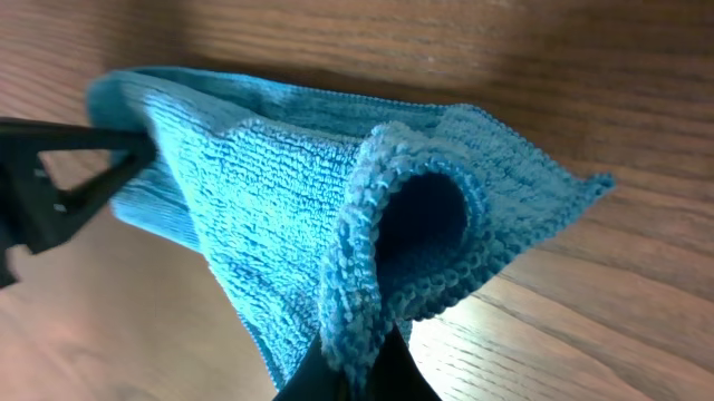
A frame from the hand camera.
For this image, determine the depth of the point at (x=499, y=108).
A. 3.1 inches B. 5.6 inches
B
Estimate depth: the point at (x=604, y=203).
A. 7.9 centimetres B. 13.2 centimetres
B
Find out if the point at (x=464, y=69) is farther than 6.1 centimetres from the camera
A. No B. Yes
B
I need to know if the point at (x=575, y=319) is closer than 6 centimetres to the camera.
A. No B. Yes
A
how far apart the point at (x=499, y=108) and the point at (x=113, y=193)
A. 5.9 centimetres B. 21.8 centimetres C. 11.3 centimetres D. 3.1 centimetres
B
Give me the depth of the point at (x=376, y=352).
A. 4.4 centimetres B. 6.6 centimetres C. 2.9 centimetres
B
